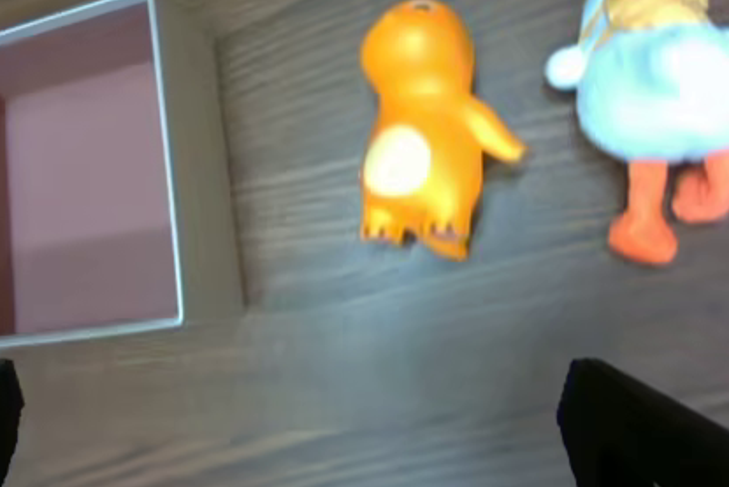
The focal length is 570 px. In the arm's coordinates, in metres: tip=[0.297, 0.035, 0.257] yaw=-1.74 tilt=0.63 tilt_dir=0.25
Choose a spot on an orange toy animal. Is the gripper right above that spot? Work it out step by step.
Orange toy animal: at (436, 129)
Going straight down, the gripper lands at: (406, 299)
Gap right in the image: about 0.022 m
Gap up in the image: about 0.092 m
Image right, in the arm's axes = (cos(yaw), sin(yaw)) = (cos(-1.74), sin(-1.74)) = (-0.168, -0.986)
Image up, in the arm's axes = (-sin(yaw), cos(yaw)) = (0.986, -0.168)
Move = gap right * image right + gap up * image up = 0.022 * (-0.168, -0.986) + 0.092 * (0.986, -0.168) = (0.087, -0.037) m
Goal = tip + move = (0.297, 0.035) + (0.087, -0.037) = (0.384, -0.002) m
Distance to move = sqrt(0.087^2 + (-0.037)^2) = 0.095 m
Lined up (within 0.02 m)? 0.095 >= 0.02, so no
